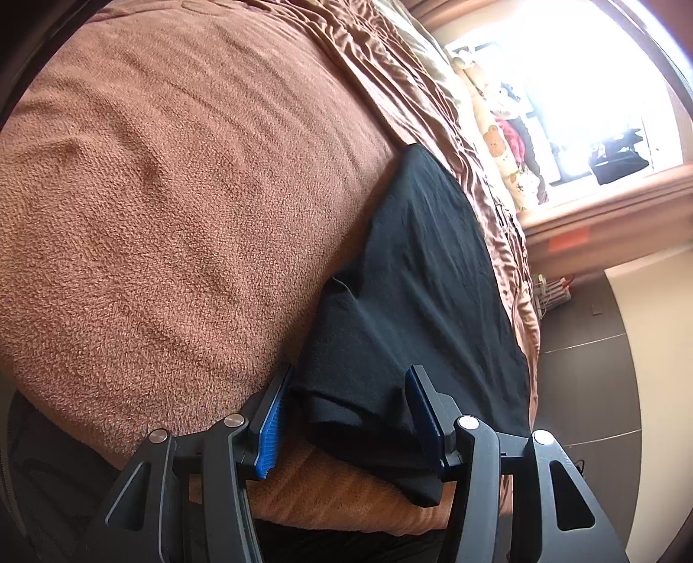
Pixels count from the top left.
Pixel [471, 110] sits 879 millimetres from the camera.
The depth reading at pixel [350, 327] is 121 millimetres.
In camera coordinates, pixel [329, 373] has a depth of 102 millimetres.
